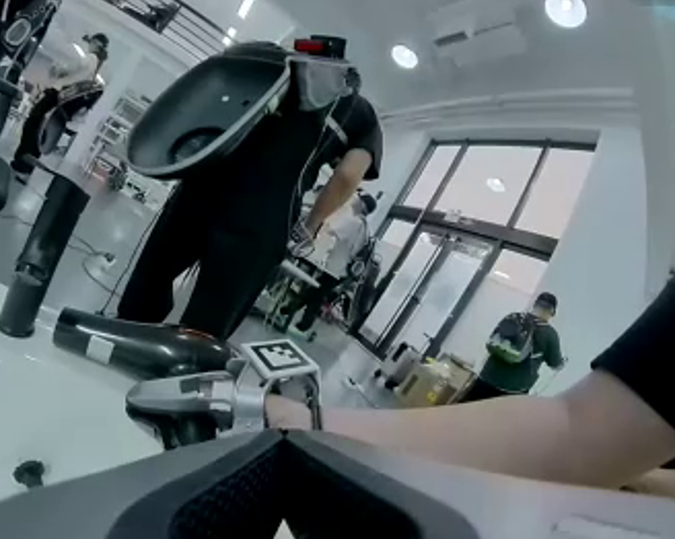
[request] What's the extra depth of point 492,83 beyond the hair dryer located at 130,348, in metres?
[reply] 4.01 m.
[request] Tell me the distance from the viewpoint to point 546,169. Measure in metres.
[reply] 4.11 m.
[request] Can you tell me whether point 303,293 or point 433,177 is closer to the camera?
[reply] Point 303,293.
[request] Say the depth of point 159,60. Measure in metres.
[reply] 3.83 m.
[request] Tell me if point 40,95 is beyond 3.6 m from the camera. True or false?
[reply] False.
